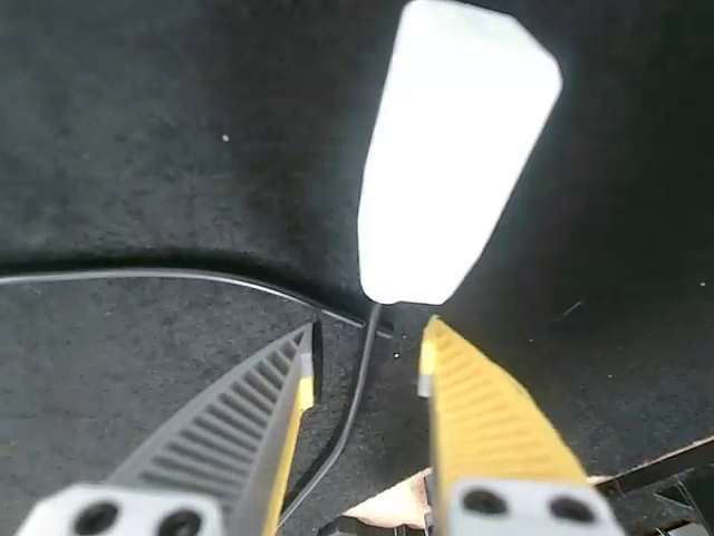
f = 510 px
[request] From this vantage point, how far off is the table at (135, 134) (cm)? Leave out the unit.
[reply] 10.5
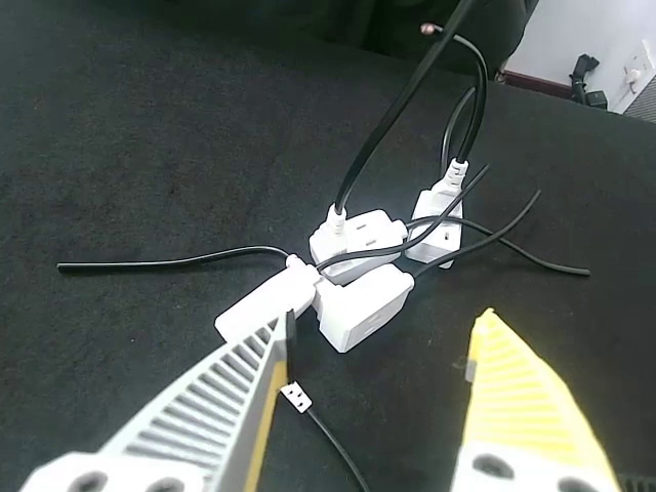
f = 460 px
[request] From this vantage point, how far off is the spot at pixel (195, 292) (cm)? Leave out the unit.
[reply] 25.2
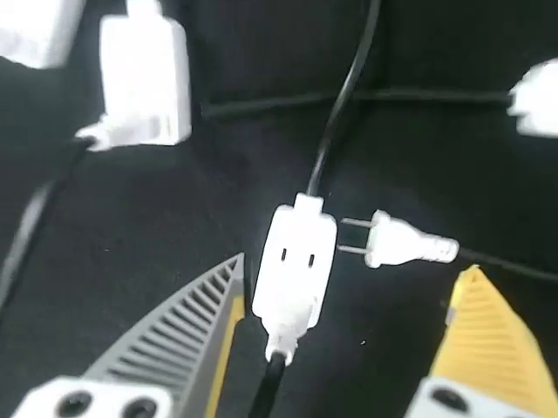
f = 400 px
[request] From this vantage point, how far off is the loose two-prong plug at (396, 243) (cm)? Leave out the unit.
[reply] 17.3
